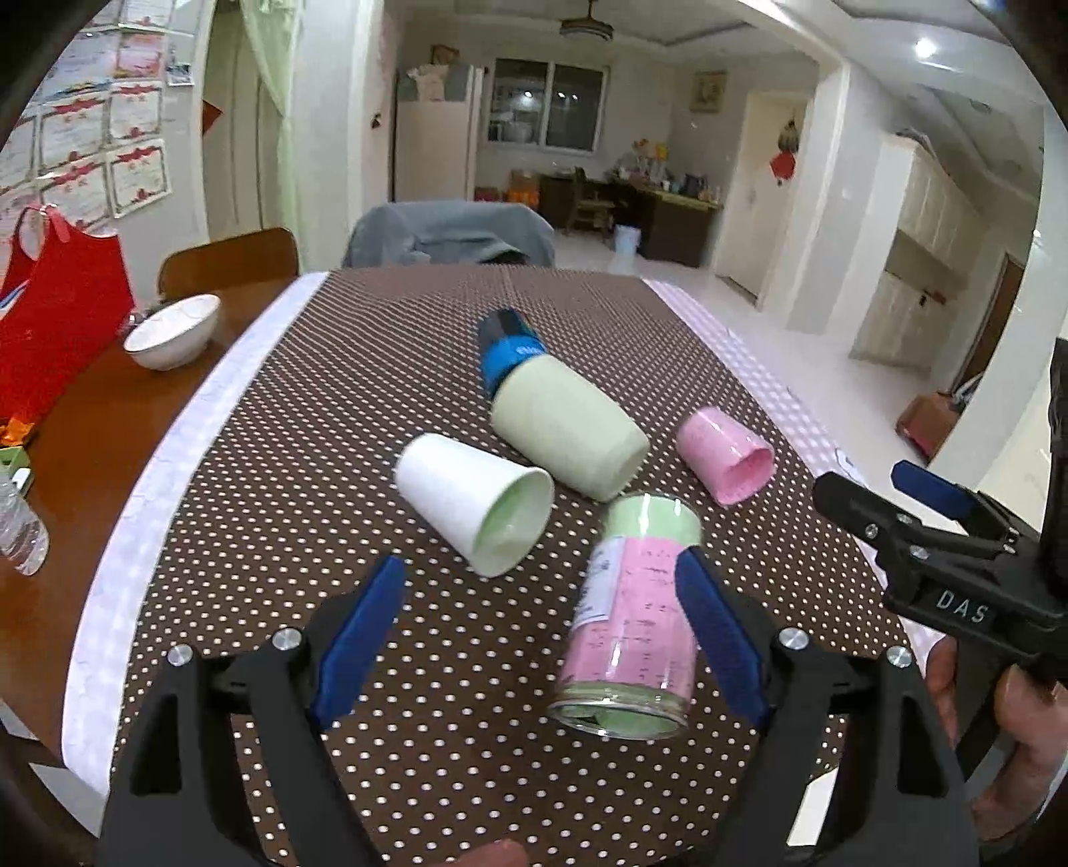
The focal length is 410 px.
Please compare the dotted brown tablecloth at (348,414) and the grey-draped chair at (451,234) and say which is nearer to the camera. dotted brown tablecloth
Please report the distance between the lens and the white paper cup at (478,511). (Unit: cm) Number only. 21.7
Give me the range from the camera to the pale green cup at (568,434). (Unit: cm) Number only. 28.2
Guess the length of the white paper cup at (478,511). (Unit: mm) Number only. 106
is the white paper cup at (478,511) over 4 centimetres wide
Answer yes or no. Yes.
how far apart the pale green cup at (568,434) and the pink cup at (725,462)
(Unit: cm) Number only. 12.7
